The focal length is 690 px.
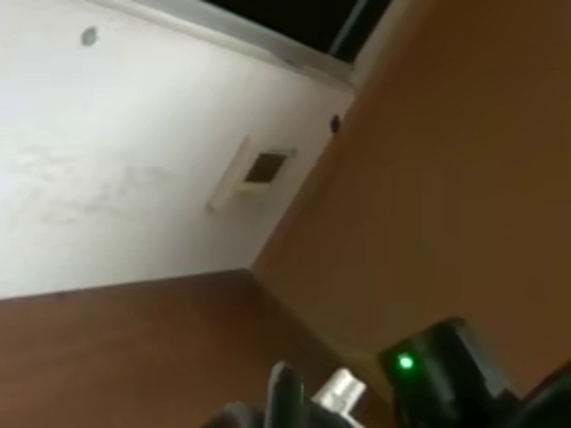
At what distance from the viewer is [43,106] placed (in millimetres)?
673

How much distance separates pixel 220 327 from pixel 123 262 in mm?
181

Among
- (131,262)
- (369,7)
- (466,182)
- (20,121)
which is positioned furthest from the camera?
(369,7)

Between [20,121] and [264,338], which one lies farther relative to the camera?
[264,338]

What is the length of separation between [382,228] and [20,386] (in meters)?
0.626

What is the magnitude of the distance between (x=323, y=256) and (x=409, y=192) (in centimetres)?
18.9

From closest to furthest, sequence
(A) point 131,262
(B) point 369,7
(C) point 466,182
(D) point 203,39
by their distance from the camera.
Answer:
(D) point 203,39, (A) point 131,262, (C) point 466,182, (B) point 369,7

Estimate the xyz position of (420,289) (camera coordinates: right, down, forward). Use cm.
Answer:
(21.5, 12.2, 108.4)

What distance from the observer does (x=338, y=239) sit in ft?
3.820

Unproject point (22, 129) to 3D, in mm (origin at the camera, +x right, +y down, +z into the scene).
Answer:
(-255, -80, 672)

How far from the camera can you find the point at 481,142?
1.030 meters

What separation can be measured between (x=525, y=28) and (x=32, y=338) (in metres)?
0.781

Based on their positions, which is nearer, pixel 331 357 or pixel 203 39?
pixel 203 39

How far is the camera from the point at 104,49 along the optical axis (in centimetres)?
68.8

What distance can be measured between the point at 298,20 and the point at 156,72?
304 mm

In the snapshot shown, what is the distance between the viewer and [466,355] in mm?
470

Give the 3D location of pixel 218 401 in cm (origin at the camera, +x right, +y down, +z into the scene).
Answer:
(-8.6, 24.1, 85.8)

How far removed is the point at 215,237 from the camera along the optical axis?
1088 millimetres

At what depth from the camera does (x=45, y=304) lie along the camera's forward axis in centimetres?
83.7

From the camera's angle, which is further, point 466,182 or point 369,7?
point 369,7

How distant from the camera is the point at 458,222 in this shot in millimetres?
1052

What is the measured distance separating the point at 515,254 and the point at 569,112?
0.211 metres

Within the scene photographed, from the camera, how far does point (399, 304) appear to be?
1105mm
